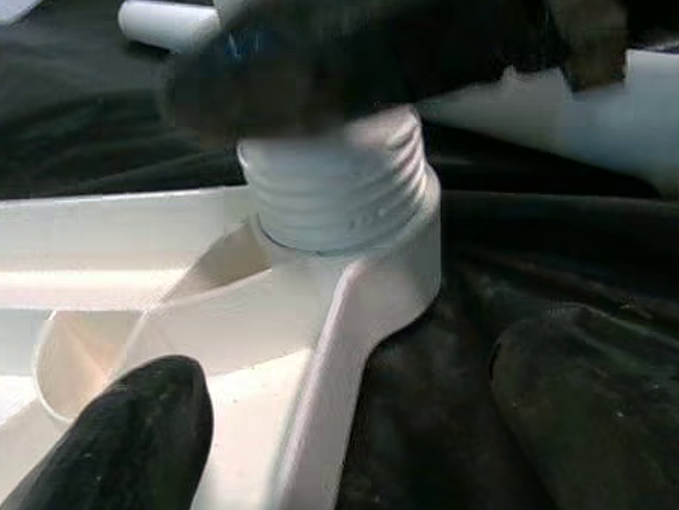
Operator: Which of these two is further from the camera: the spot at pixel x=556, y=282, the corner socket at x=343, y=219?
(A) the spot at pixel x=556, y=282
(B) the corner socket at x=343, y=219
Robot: (A)
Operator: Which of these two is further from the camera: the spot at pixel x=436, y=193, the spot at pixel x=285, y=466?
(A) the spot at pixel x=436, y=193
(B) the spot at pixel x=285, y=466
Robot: (A)
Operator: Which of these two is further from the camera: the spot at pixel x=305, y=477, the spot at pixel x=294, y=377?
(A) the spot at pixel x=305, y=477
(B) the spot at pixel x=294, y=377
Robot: (B)
